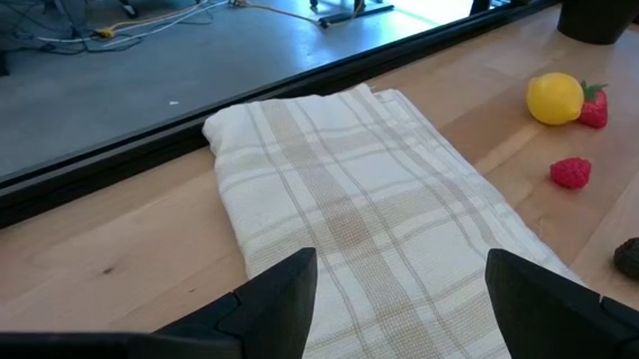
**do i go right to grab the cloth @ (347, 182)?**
No

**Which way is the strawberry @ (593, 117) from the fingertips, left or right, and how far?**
Right by 20.1 centimetres

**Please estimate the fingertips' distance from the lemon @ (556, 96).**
About 28.8 centimetres

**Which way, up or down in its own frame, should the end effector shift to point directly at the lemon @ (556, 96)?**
Up

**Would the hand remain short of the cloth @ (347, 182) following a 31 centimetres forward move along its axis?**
No

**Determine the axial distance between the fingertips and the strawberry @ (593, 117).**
About 24.6 centimetres

